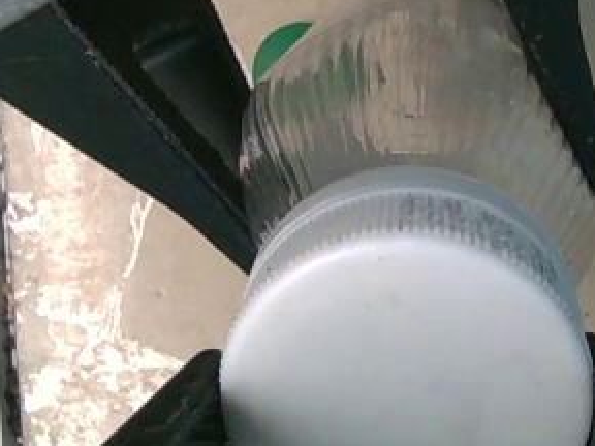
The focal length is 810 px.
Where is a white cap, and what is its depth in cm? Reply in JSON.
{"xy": [405, 370], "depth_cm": 8.3}
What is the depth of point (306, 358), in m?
0.083
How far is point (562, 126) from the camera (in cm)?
13.3
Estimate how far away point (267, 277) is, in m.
0.085
